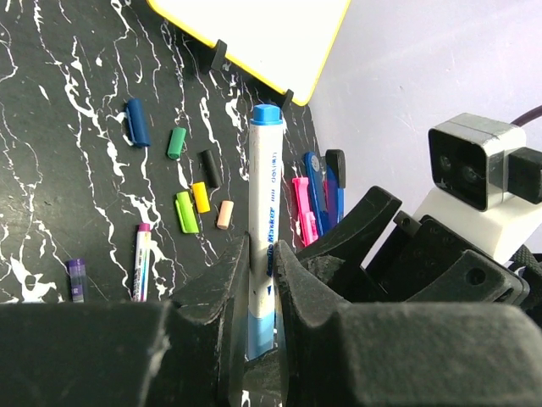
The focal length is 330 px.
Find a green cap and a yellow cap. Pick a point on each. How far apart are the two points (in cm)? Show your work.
Green cap: pixel (178, 135), depth: about 32.3 cm
Yellow cap: pixel (198, 188), depth: about 33.6 cm
Gap in the image plane: about 5.4 cm
Depth gap = 33.6 - 32.3 = 1.3 cm
Total distance = sqrt(gap in the image plane^2 + depth gap^2) = sqrt(5.4^2 + 1.3^2) = 5.6 cm
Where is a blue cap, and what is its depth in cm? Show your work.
Pixel: (266, 114)
Edge pixels: (253, 114), (280, 114)
Size in pixels = 280 - 253 = 27 px
Actual size: about 1.0 cm
Distance from the camera = focal length * actual size / size in pixels = 330 * 1.0 / 27 = 12.2 cm
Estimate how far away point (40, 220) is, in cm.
22.0
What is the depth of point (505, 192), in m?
0.166
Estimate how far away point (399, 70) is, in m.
0.567
